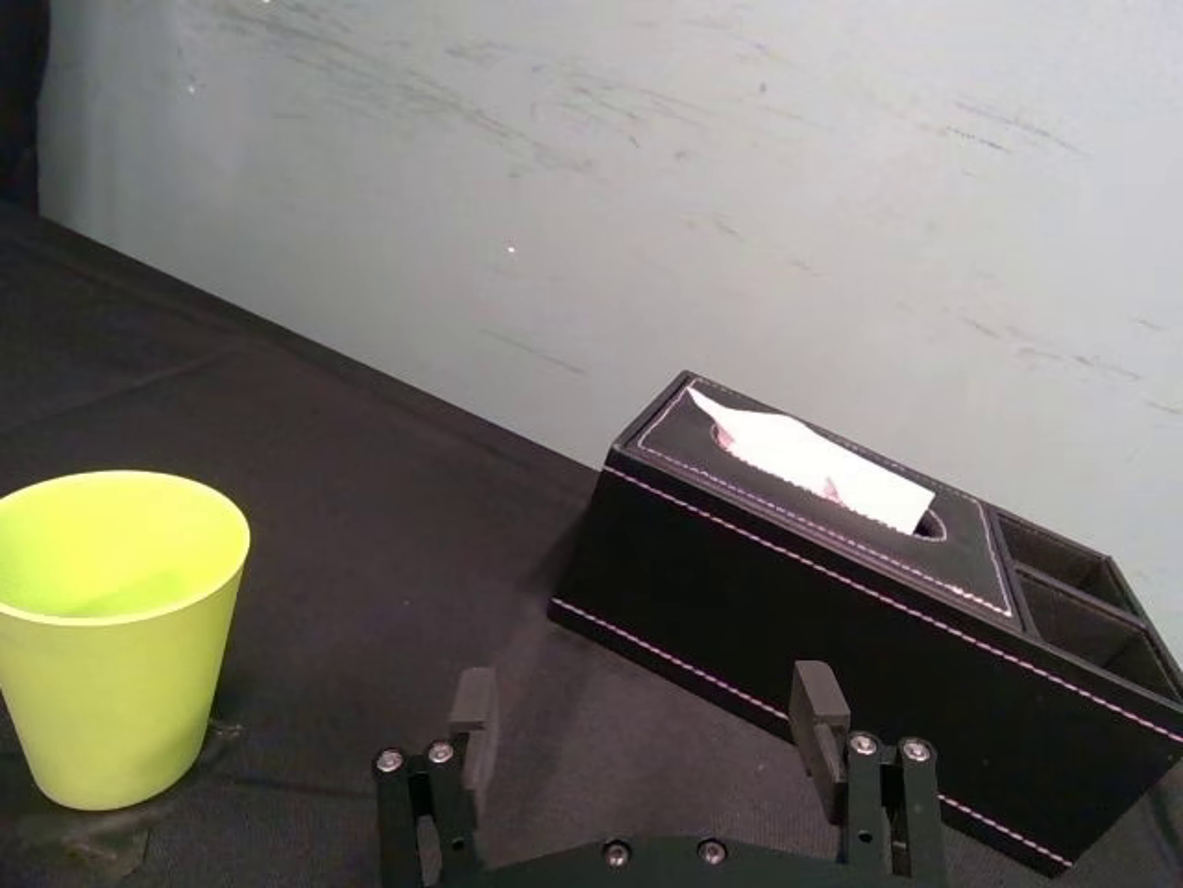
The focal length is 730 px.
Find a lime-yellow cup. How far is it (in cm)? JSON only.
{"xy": [117, 631], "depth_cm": 16.7}
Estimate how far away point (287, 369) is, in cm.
46.0
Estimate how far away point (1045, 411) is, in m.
0.608
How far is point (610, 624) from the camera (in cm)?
32.8
